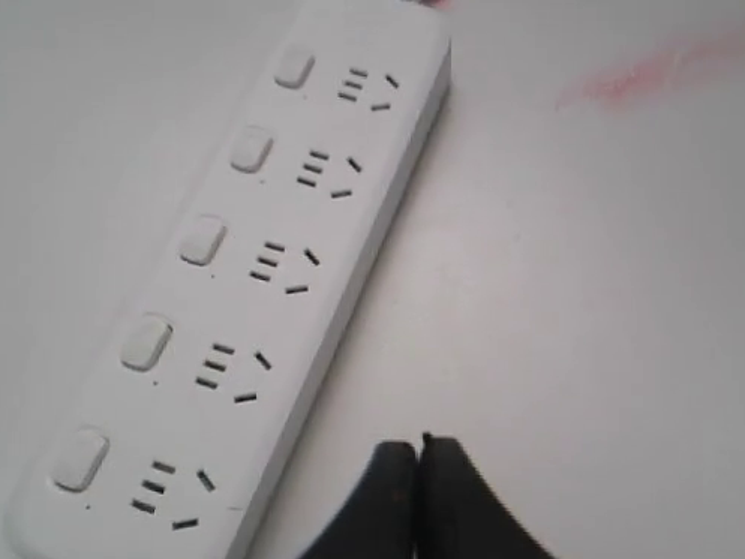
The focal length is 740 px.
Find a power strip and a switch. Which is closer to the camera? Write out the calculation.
Power strip: at (140, 505), depth ≈ 22.4 cm
Switch: at (150, 336), depth ≈ 24.7 cm
Depths: 22.4 < 24.7
Closer to the camera: power strip
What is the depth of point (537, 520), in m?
0.256
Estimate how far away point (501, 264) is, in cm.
29.7
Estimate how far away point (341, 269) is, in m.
0.260
